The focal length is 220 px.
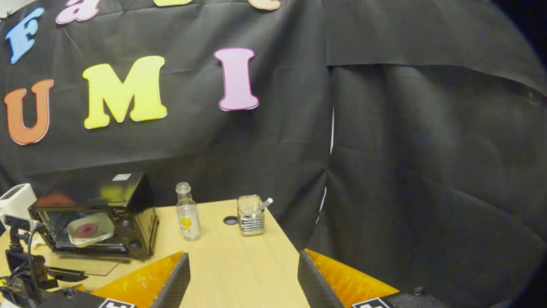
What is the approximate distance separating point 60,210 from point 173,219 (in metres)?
0.399

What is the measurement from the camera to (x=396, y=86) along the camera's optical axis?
0.664 metres

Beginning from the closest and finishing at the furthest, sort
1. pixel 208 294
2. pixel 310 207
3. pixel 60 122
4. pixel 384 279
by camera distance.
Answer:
pixel 208 294 → pixel 60 122 → pixel 384 279 → pixel 310 207

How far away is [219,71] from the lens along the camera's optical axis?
79.9cm

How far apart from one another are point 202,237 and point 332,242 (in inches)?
29.09

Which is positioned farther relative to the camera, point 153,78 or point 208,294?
point 153,78

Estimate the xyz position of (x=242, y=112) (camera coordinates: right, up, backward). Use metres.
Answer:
(-0.123, 0.192, -0.865)

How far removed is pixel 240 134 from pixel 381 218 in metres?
0.698

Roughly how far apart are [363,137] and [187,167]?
733 mm

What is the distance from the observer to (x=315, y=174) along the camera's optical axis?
3.491ft

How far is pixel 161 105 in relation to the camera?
74.2cm

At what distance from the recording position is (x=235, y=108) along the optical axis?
84.2cm

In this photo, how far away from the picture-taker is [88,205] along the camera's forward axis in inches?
14.58

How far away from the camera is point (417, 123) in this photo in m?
0.611

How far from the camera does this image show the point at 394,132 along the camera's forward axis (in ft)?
2.323

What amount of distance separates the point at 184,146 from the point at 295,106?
0.516 m

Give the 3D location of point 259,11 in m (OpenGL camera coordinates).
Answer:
(-0.026, 0.751, -0.803)

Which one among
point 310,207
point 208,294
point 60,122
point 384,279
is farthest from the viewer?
point 310,207

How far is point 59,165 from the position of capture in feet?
1.758

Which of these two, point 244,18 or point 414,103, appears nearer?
point 414,103

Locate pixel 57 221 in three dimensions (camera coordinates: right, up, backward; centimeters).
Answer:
(-62.7, -21.4, -36.5)

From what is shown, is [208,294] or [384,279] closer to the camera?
[208,294]

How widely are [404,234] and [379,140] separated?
415mm
